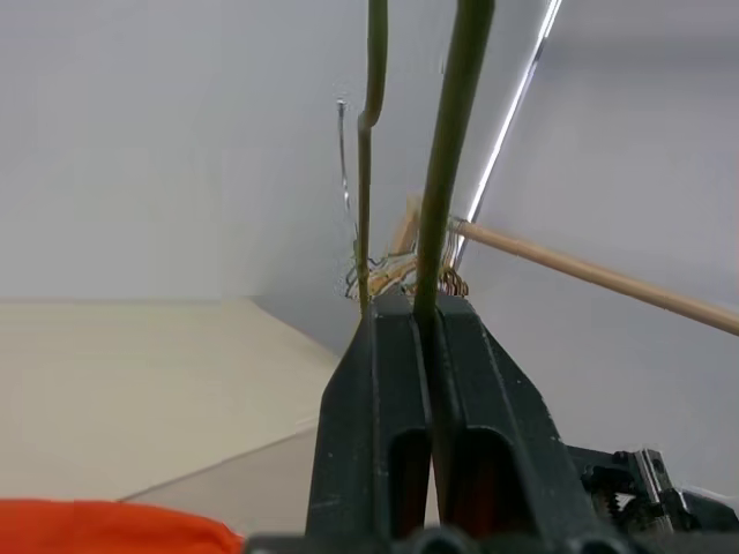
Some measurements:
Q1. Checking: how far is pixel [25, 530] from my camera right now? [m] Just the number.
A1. 0.289

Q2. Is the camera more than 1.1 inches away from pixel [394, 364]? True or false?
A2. True.

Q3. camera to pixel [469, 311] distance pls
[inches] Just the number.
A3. 3.2

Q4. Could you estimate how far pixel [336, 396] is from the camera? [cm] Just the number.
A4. 6.7

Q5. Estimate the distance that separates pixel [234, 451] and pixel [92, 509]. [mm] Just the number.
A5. 171

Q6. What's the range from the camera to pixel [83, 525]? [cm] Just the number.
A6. 30.2

